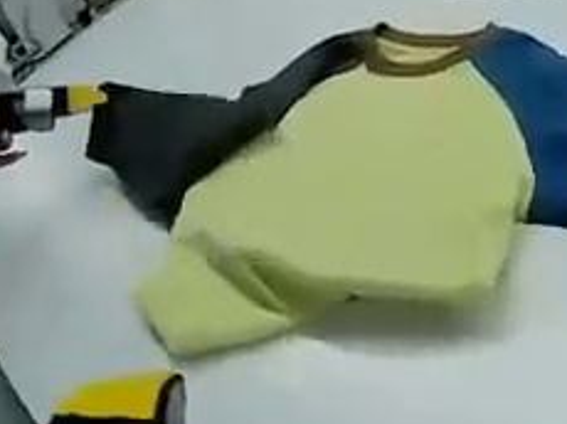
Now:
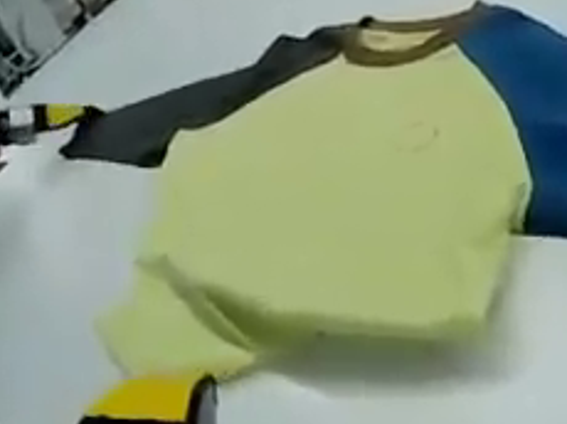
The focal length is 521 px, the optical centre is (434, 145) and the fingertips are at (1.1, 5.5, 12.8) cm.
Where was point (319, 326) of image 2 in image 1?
[352, 289]
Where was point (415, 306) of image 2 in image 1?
[438, 273]
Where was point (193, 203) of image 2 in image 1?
[228, 186]
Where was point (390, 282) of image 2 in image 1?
[414, 255]
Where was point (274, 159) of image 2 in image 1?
[303, 153]
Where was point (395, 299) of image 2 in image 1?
[420, 267]
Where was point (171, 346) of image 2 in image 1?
[208, 312]
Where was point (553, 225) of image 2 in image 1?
[552, 216]
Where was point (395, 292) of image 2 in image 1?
[419, 262]
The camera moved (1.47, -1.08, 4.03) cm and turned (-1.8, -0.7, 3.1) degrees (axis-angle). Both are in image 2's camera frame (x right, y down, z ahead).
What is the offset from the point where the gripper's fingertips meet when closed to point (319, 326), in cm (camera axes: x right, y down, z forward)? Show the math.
In image 1: (352, 289)
Lens distortion: too large to triangulate
Depth by eye ≈ 19.7 cm
Right of the camera ≈ -4.6 cm
Down from the camera ≈ 7.3 cm
Offset = (right, down, depth) − fingertips = (-4.6, 7.3, 19.7) − (1.1, 5.5, 12.8) = (-5.7, 1.8, 6.9) cm
Is that point where the fingertips would close? no
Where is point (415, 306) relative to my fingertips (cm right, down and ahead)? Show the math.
In image 1: (438, 273)
Lens distortion: small
With the camera's turn undone = (438, 273) rotated by (1.8, 0.7, -3.1) degrees = (451, 255)
Shift in y = 255 − 306 = -51 px
Pixels from centre = 255 − 145 = 110 px
Depth = (focal length × move down − pixels from centre × move ahead) ÷ shift = (521 × (-1.08) − 110 × 4.03) ÷ (-51) = (-562.68 − 443.3) ÷ (-51) = -1005.98 ÷ (-51) = 19.7 cm
Right of the camera ≈ -0.8 cm
Down from the camera ≈ 6.3 cm
Offset = (right, down, depth) − fingertips = (-0.8, 6.3, 19.7) − (1.1, 5.5, 12.8) = (-1.9, 0.8, 6.9) cm
Is that point where the fingertips would close? no
